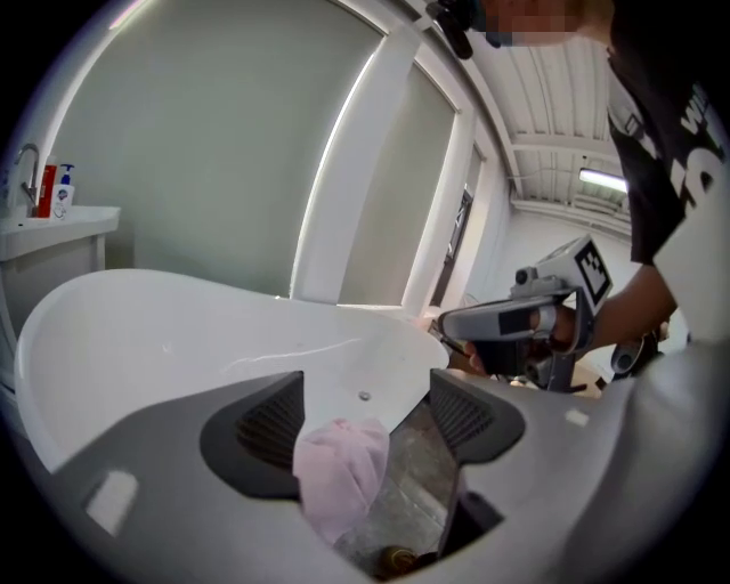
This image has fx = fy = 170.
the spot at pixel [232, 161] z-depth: 0.5 m
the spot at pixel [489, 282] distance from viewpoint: 2.6 m
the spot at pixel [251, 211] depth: 0.7 m
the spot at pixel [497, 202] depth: 1.9 m
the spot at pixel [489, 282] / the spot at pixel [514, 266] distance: 0.6 m
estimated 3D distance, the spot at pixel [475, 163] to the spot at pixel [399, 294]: 1.9 m
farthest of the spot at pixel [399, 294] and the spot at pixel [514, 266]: the spot at pixel [514, 266]
